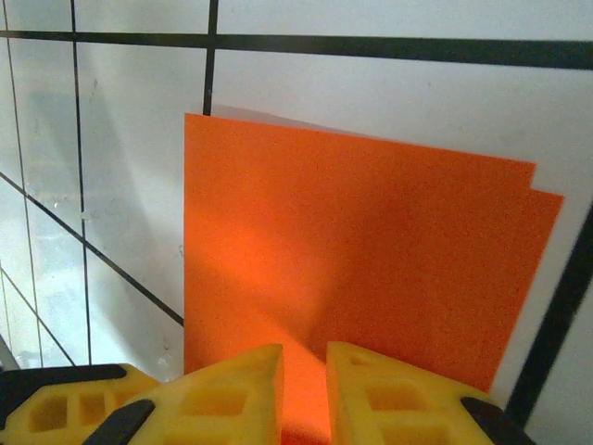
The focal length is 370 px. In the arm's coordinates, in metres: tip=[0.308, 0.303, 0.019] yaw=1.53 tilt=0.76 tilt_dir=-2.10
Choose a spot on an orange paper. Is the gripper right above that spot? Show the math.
Orange paper: at (396, 249)
Going straight down, the gripper lands at: (320, 351)
Error right in the picture: about 0.022 m
Error up in the picture: about 0.030 m
Picture right, in the arm's axes = (cos(yaw), sin(yaw)) = (cos(1.53), sin(1.53)) = (0.041, 0.999)
Picture up, in the arm's axes = (-sin(yaw), cos(yaw)) = (-0.999, 0.041)
Move = error right * picture right + error up * picture up = 0.022 * (0.041, 0.999) + 0.030 * (-0.999, 0.041) = (-0.029, 0.023) m
Goal = tip + move = (0.308, 0.303) + (-0.029, 0.023) = (0.279, 0.326) m
Distance to move = sqrt((-0.029)^2 + 0.023^2) = 0.037 m
Lined up (within 0.02 m)? 0.037 >= 0.02, so no
